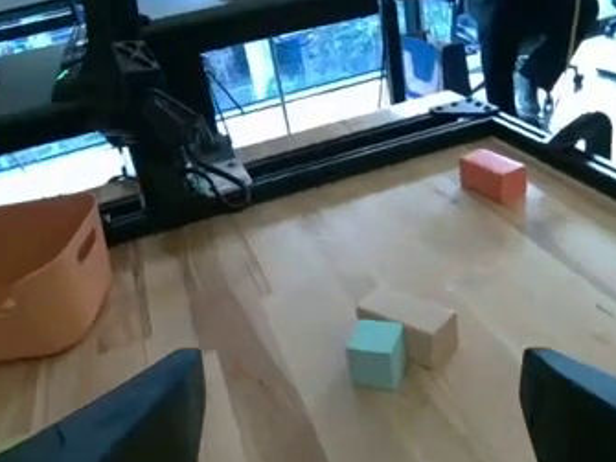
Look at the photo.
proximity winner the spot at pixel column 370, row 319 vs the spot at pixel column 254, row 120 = the spot at pixel column 370, row 319
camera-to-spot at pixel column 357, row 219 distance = 56.8 centimetres
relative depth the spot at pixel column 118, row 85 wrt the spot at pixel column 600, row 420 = 46.3 centimetres
